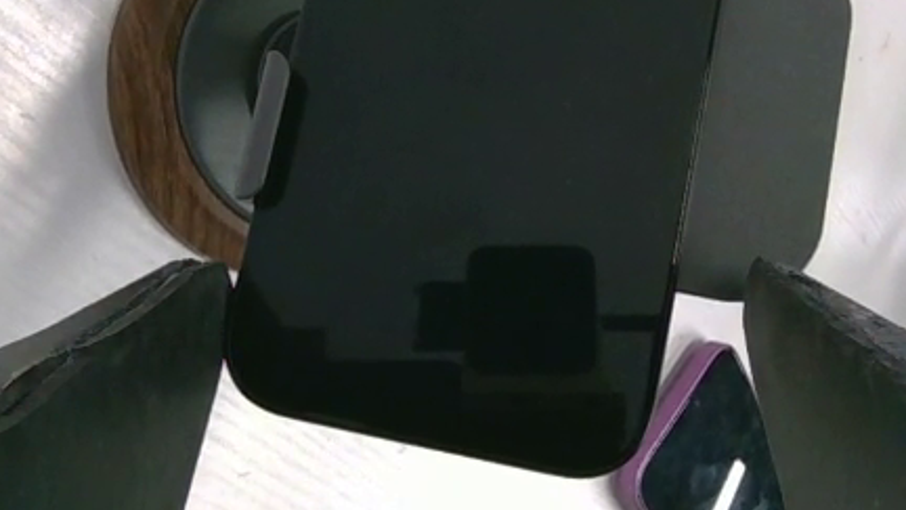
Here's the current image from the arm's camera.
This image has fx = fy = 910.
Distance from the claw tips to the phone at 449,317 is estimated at 8 mm.
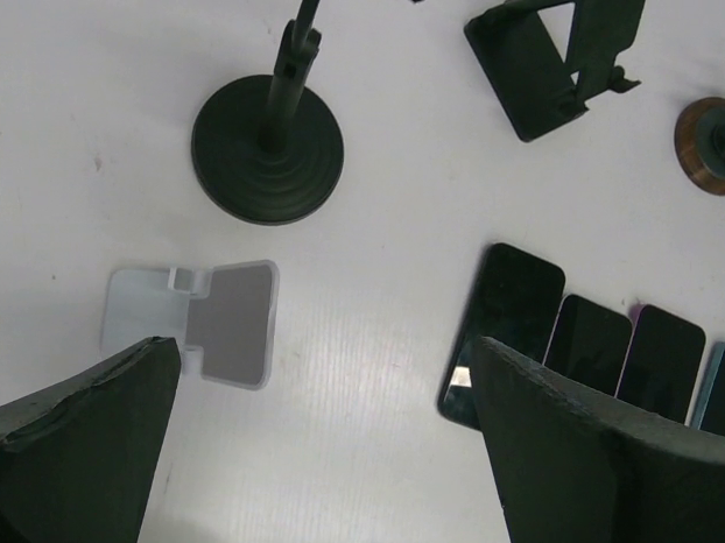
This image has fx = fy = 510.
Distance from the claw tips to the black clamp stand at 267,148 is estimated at 249 mm.
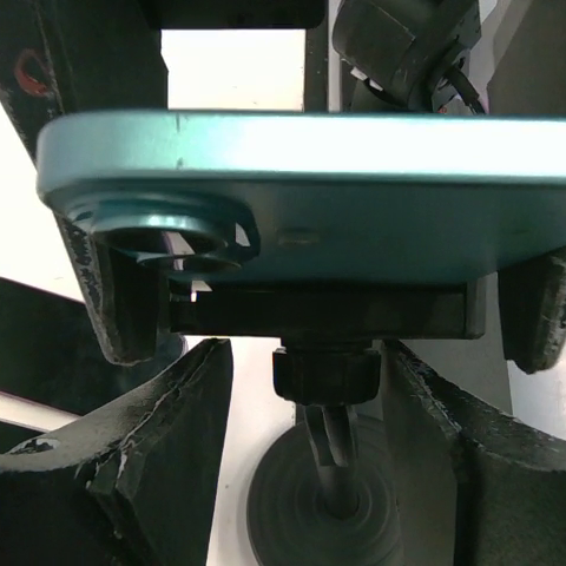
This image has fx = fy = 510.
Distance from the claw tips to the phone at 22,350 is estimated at 257 mm.
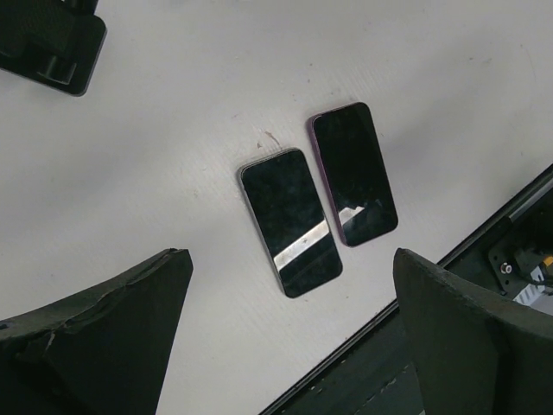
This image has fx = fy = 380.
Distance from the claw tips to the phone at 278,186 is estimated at 232 mm.
